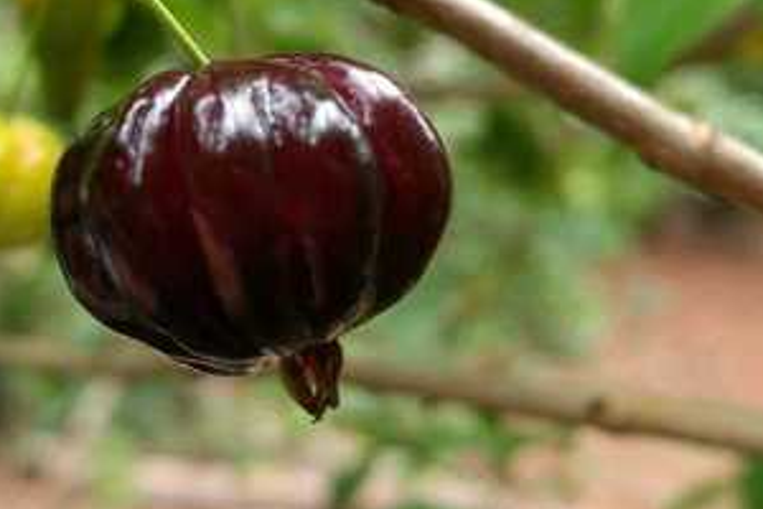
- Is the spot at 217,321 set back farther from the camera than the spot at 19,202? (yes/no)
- No
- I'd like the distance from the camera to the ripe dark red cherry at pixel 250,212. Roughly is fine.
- Roughly 18 centimetres.
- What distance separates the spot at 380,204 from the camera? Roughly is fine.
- Maybe 18 centimetres.
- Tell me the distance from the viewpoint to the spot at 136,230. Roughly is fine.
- Looks like 18 centimetres.
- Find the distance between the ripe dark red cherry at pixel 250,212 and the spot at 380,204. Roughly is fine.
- They're about 1 centimetre apart.
